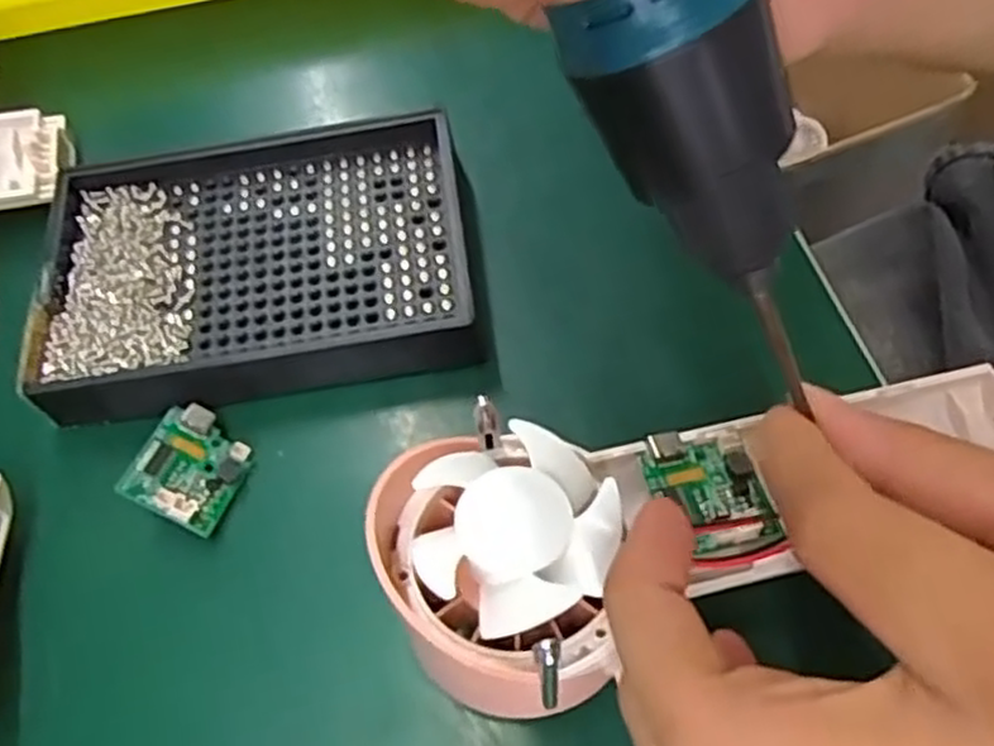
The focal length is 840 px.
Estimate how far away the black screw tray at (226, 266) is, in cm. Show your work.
Edges: (24, 333), (470, 260)
Physical span ≈ 14.7 cm
Span in pixels = √((470 − 24)² + (333 − 260)²) = 452 px
Depth = focal length × physical span ÷ span in pixels = 840 × 14.7 ÷ 452 = 27.3 cm
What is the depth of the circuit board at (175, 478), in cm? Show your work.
Edges: (210, 409), (150, 511)
Physical span ≈ 3.5 cm
Span in pixels = √((210 − 150)² + (511 − 409)²) = 118 px
Depth = focal length × physical span ÷ span in pixels = 840 × 3.5 ÷ 118 = 24.9 cm
